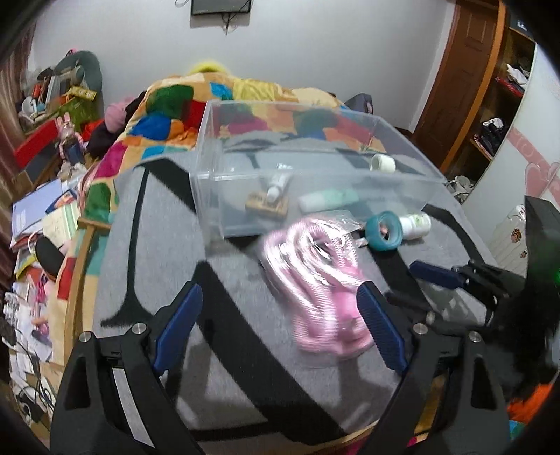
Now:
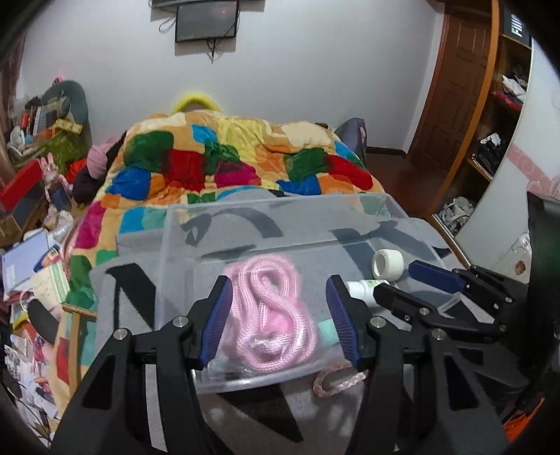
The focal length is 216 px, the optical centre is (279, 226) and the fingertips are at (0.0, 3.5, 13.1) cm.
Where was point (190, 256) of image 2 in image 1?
[218, 147]
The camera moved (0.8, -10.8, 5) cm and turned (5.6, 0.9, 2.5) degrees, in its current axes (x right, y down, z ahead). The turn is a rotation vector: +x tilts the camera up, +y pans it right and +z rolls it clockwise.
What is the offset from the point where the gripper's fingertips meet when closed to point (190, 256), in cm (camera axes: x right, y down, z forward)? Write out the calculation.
In image 1: (218, 147)
Lens distortion: too large to triangulate
Estimated depth ≈ 22.2 cm
Right of the camera ≈ -9.8 cm
Down from the camera ≈ 3.3 cm
Offset = (right, down, depth) - fingertips = (-9.8, 3.3, 22.2) - (0.0, 3.5, 13.1) = (-9.8, -0.2, 9.1) cm
Between the fingers? no
